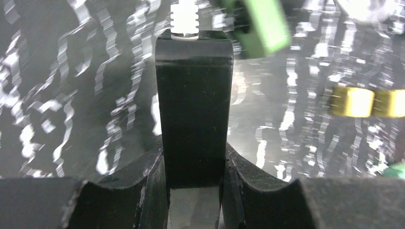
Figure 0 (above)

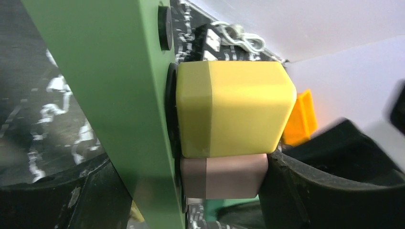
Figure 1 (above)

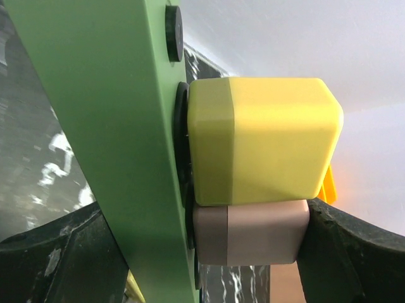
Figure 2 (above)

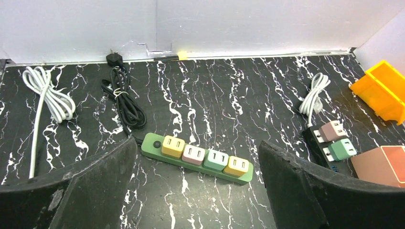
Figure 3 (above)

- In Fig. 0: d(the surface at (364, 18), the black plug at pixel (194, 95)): 355 millimeters
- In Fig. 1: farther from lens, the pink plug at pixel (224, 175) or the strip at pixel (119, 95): The pink plug
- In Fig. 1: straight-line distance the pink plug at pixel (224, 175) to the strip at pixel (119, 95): 64 millimeters
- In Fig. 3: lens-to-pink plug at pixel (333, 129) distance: 493 millimeters
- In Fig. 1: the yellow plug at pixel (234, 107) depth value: 77 millimeters
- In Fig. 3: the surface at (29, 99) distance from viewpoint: 471 millimeters
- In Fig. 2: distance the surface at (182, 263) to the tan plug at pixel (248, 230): 28 millimeters
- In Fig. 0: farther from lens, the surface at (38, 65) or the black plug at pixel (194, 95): The surface at (38, 65)
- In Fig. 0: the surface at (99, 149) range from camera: 221 millimeters
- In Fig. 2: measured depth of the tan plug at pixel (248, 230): 97 millimeters
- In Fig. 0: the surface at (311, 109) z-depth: 296 millimeters
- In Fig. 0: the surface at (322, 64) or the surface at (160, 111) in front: The surface at (160, 111)
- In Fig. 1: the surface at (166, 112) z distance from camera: 82 millimeters
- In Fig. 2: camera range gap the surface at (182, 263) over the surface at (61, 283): 32 millimeters
